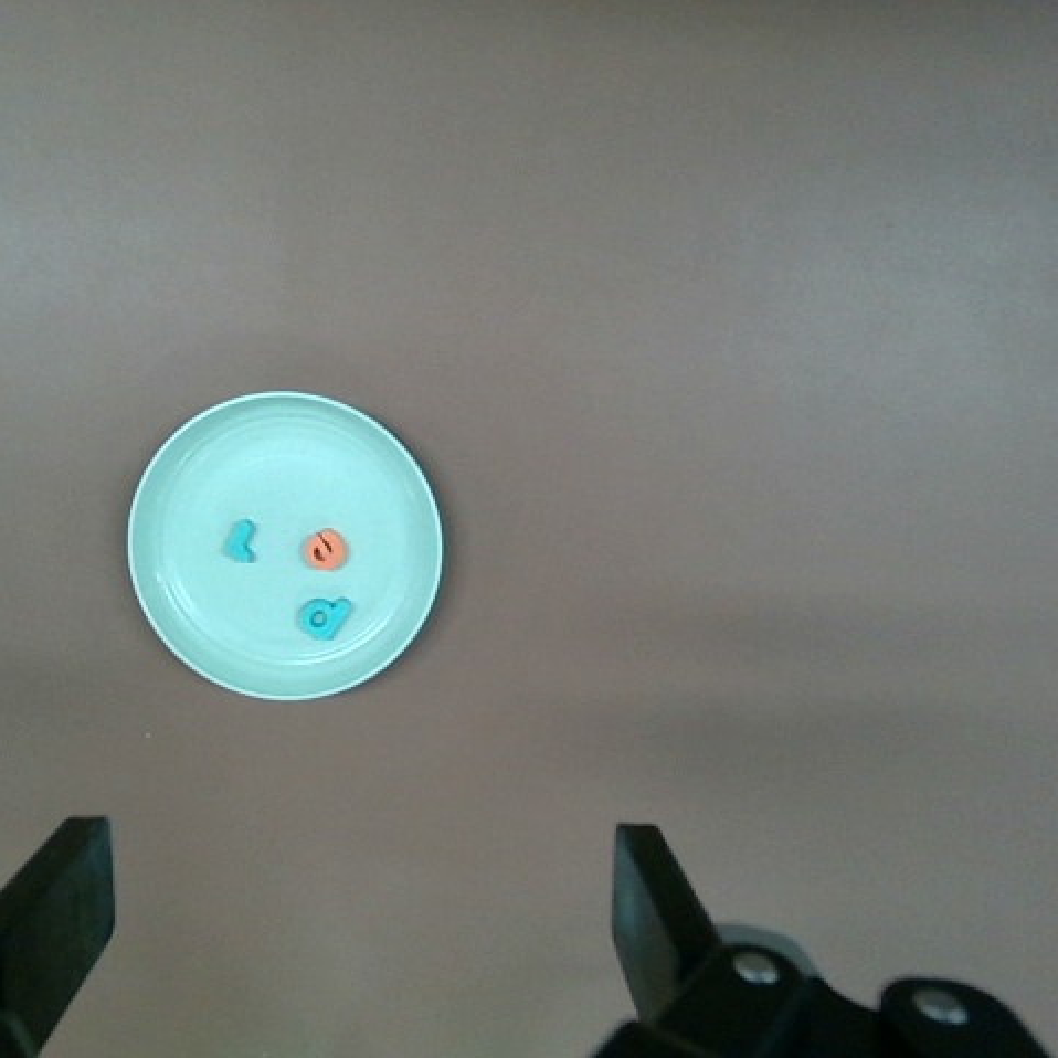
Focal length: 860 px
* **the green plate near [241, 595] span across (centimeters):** 19.8
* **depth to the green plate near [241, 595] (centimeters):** 56.4
